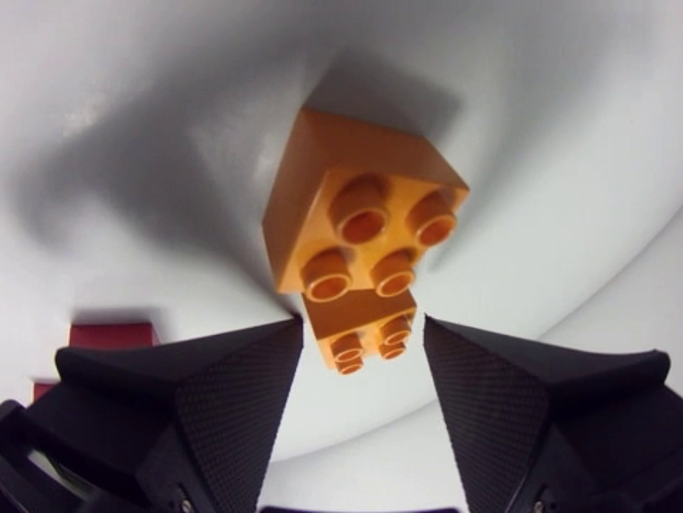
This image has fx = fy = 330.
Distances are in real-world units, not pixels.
The distance separating the spot at pixel column 357, row 405 and the spot at pixel column 618, row 329 is roughly 417 mm.
The spot at pixel column 618, row 329 sits 357 mm from the camera.
The estimated distance from the spot at pixel column 387, row 254 to the spot at pixel column 372, row 118 is 28 mm.
